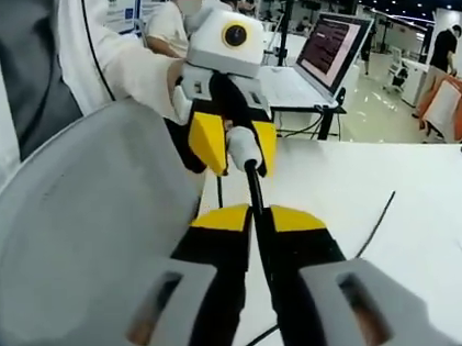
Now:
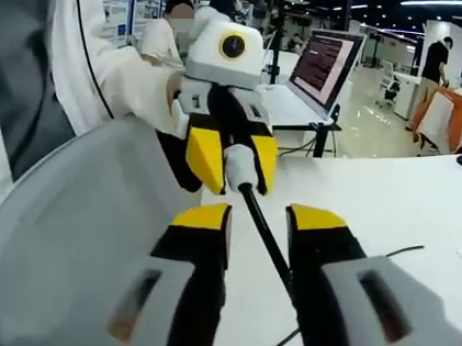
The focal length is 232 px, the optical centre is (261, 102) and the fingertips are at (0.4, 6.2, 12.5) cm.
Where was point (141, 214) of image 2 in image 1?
[146, 196]
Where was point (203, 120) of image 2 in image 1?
[205, 105]
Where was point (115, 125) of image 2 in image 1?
[118, 107]
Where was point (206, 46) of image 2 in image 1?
[209, 35]
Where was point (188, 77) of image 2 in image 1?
[190, 64]
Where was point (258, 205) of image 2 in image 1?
[259, 186]
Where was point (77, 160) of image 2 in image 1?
[82, 141]
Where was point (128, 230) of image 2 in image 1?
[134, 212]
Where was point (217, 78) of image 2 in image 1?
[219, 66]
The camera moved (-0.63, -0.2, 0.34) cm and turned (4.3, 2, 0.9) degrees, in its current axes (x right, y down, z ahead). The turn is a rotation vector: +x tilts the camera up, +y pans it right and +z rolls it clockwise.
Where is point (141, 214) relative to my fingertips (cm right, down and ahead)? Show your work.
In image 1: (146, 196)
Lens distortion: too large to triangulate
Depth ≈ 27.2 cm
Right of the camera ≈ -17.4 cm
Down from the camera ≈ 16.1 cm
Offset = (right, down, depth) - fingertips = (-17.4, 16.1, 27.2) - (0.4, 6.2, 12.5) = (-17.8, 9.9, 14.7) cm
Would closing now pinch that exact spot? no
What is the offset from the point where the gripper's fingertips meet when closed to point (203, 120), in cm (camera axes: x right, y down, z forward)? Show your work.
In image 1: (205, 105)
Lens distortion: small
Corrected for the turn = (205, 105) rotated by (-4.3, -2, -0.9) degrees = (196, 124)
Disparity in x = 196 - 203 = -7 px, too small to triangulate
Depth ≈ 17.4 cm
Right of the camera ≈ -4.5 cm
Down from the camera ≈ 1.3 cm
Offset = (right, down, depth) - fingertips = (-4.5, 1.3, 17.4) - (0.4, 6.2, 12.5) = (-4.9, -4.9, 4.9) cm
Would closing now pinch that exact spot? no
